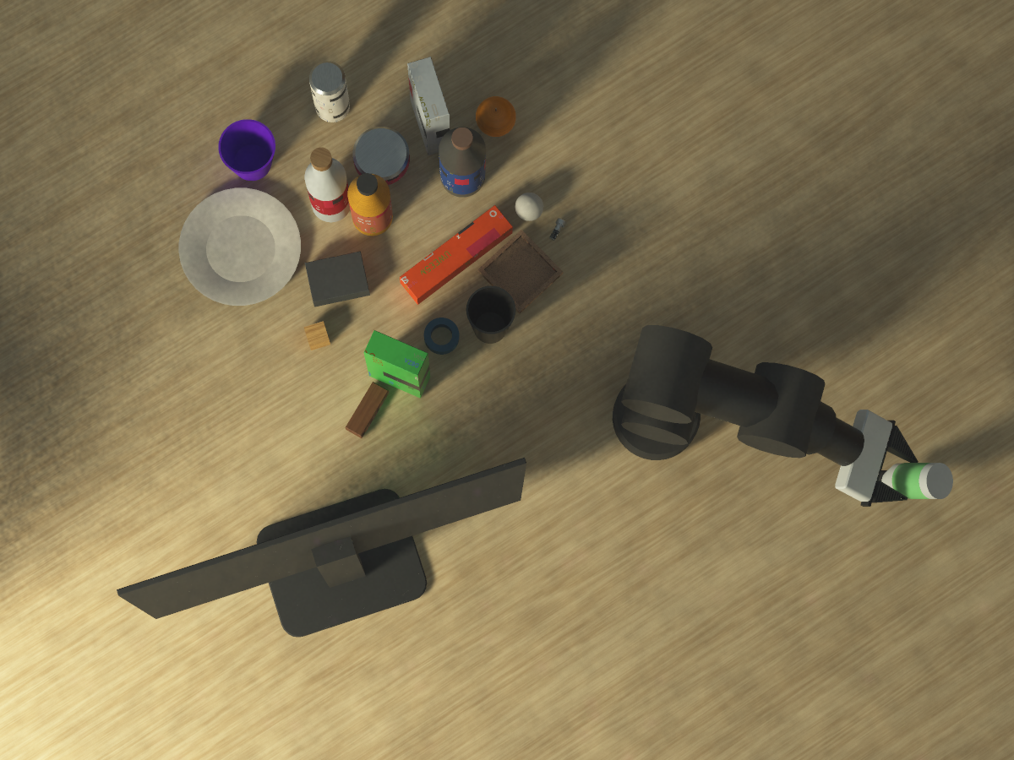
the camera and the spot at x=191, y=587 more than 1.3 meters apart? yes
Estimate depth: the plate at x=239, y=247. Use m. 3.24
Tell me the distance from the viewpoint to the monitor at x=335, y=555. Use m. 2.87
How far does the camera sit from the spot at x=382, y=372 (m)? 3.13
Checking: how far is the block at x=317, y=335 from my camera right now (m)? 3.19
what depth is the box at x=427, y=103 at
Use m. 3.12
